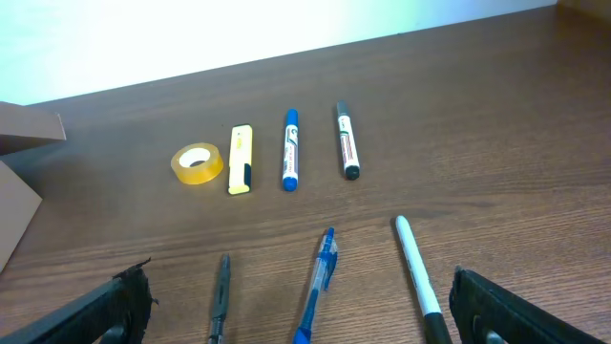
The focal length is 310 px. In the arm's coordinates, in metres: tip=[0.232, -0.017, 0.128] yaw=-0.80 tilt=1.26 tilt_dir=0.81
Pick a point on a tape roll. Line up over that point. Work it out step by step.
Tape roll: at (197, 163)
Going straight down, the gripper lands: below the image
Offset right in the image ≈ -0.144 m
Offset up in the image ≈ 0.226 m
Image right, in the arm's axes = (cos(yaw), sin(yaw)) = (cos(-0.80), sin(-0.80)) = (0.697, -0.717)
Image up, in the arm's axes = (-sin(yaw), cos(yaw)) = (0.717, 0.697)
Move = offset right × image right + offset up × image up = -0.144 × (0.697, -0.717) + 0.226 × (0.717, 0.697) = (0.062, 0.261) m
New position = tip + move = (0.232, -0.017) + (0.062, 0.261) = (0.294, 0.244) m
Distance to move = √(0.062² + 0.261²) = 0.268 m
Already lined up (within 0.02 m)? 0.268 ≥ 0.02, so no
